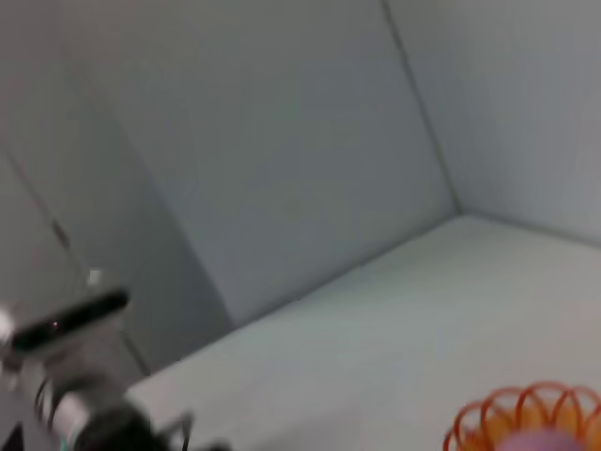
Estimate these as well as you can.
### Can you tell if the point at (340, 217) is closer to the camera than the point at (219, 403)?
no

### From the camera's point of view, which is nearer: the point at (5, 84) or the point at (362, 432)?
point at (362, 432)

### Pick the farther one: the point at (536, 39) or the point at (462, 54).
point at (462, 54)

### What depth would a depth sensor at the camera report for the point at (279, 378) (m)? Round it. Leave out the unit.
0.63

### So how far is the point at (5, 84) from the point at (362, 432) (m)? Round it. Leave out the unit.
0.68

